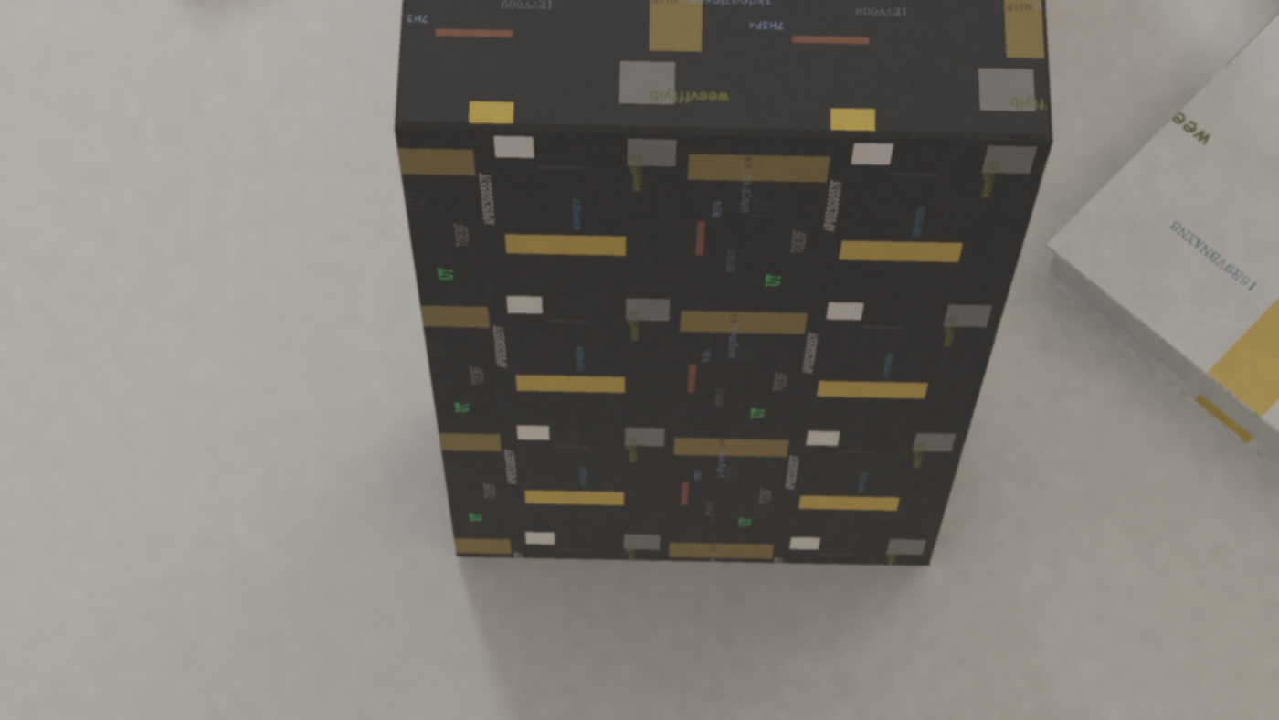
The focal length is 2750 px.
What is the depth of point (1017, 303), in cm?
57.5
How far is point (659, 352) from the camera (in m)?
0.461
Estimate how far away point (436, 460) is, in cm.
55.9
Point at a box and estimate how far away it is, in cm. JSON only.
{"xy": [713, 264], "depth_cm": 43.1}
